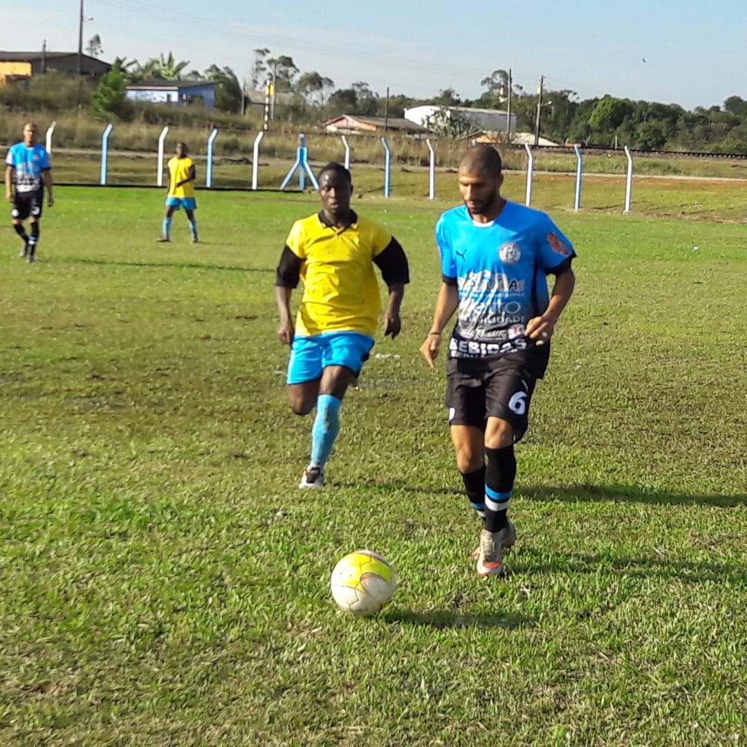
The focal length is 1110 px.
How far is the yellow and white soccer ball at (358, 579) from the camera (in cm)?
454.7
